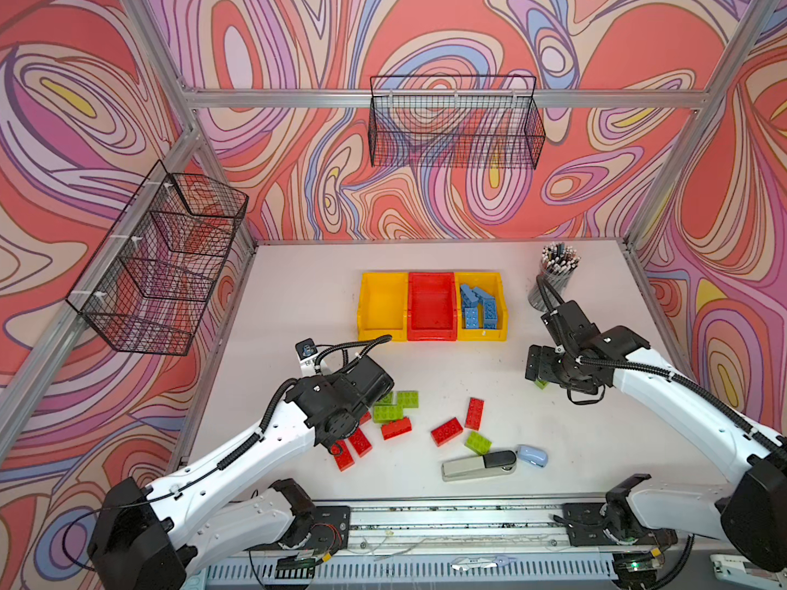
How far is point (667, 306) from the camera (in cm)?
111.7
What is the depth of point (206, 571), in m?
0.69
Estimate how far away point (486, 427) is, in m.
0.88
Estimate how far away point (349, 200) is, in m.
1.18
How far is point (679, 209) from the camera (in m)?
1.07
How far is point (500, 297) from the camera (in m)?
1.02
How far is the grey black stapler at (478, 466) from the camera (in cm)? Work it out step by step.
Edge pixels: (440, 473), (516, 458)
Real size ≈ 15.3 cm
Size in pixels = √((516 - 440)² + (473 - 458)²) = 77 px
Focal length ≈ 400 px
Depth = focal length × real size / size in pixels = 400 × 15.3 / 77 = 79.5 cm
